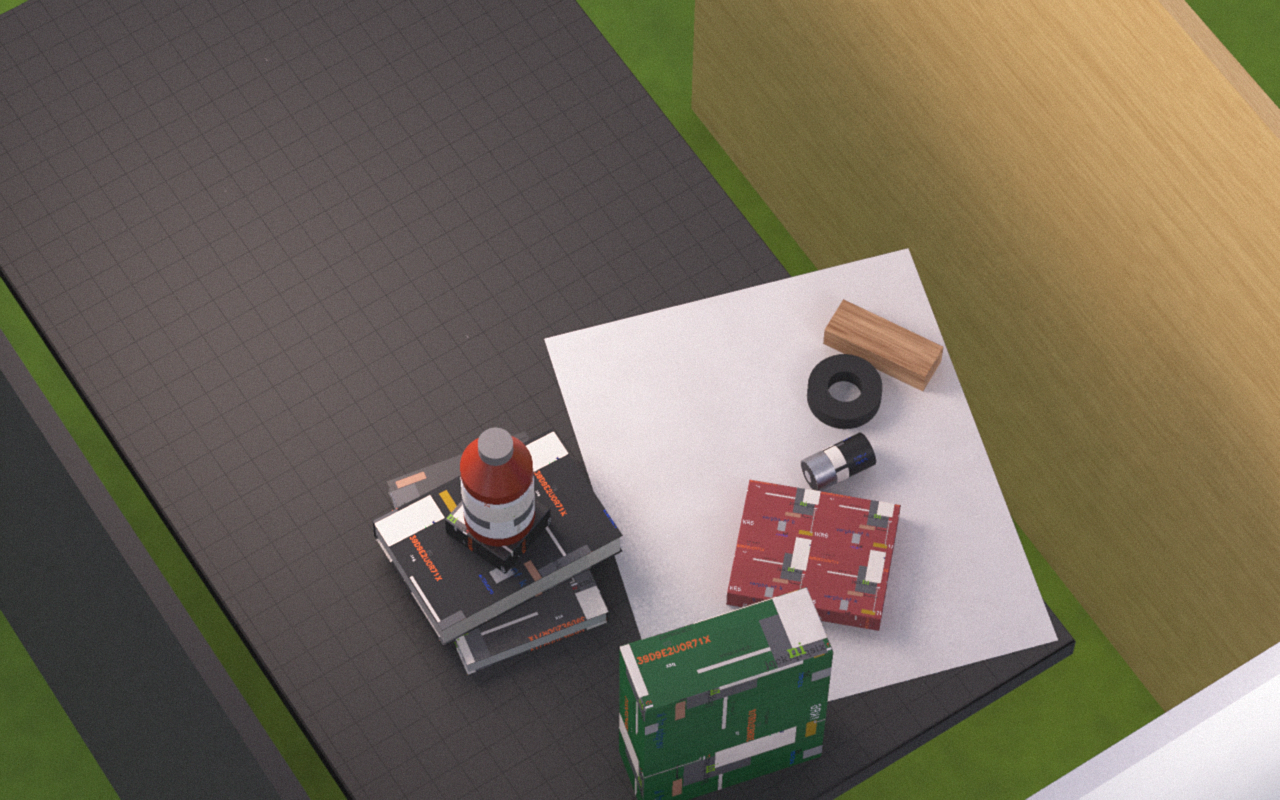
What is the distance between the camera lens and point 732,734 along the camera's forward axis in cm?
321.7

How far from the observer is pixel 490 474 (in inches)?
127.89

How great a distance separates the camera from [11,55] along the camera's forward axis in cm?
368.3

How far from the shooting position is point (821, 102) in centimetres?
429.3

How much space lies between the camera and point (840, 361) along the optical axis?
3501 millimetres

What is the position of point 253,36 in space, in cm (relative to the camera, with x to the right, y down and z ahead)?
(-37.5, -35.3, 369.6)

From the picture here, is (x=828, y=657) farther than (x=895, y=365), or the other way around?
(x=895, y=365)

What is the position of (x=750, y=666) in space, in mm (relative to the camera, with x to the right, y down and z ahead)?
(91, 219, 3134)

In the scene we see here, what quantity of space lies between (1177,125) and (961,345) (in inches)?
31.22

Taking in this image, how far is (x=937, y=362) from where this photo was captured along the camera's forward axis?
350.7cm

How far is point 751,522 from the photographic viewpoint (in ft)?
11.200

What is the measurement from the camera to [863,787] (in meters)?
4.248

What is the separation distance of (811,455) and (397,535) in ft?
1.257

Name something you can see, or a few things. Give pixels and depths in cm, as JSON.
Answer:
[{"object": "battery", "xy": [838, 462], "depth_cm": 343.5}, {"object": "box", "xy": [815, 551], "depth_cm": 340.0}]

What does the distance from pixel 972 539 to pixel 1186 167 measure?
42.0cm

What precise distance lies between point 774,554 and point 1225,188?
54.6 centimetres

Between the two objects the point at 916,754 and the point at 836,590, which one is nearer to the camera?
the point at 836,590
